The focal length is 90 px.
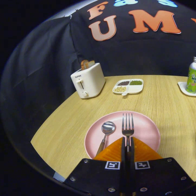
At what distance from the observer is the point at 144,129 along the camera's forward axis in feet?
0.69

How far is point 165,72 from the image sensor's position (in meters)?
0.52

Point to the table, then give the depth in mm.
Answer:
[169,106], 249 mm

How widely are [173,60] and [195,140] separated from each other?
638 millimetres

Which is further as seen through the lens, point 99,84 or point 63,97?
point 63,97

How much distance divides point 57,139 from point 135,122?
1.042 feet

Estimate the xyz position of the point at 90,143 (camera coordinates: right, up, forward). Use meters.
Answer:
(-0.031, -0.148, 0.230)

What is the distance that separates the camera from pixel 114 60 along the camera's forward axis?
2.405ft

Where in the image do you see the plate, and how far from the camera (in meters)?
(147, 128), 0.208 meters

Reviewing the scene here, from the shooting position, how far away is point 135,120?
0.25m

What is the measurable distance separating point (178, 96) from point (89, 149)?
0.42 meters

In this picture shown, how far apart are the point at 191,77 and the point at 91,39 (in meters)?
0.90

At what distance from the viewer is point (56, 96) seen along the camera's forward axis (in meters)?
0.97

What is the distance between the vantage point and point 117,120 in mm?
282

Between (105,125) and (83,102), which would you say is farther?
(83,102)

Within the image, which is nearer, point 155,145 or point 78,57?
point 155,145

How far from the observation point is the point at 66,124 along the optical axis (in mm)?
376

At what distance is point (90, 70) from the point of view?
430 millimetres

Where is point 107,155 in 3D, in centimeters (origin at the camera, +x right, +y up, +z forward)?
(0.4, -7.7, 8.5)
